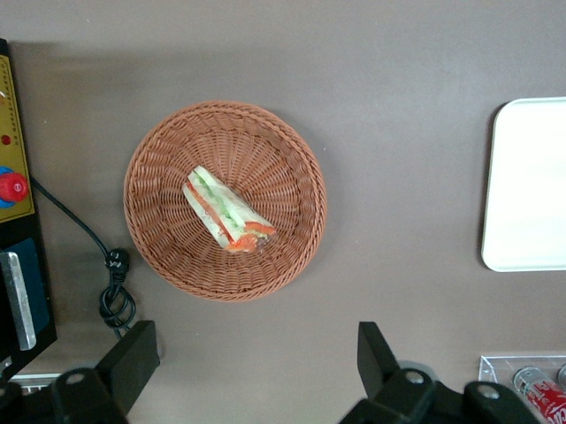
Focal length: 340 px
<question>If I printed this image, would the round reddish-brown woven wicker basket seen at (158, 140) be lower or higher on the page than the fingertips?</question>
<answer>Higher.</answer>
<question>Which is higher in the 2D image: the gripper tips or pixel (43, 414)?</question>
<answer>The gripper tips.</answer>
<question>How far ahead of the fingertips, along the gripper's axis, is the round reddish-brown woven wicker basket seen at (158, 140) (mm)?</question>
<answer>341 millimetres.</answer>
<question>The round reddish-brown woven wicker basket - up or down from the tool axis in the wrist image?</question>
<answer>Up.</answer>
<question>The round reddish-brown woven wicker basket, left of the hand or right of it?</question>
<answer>Left.</answer>
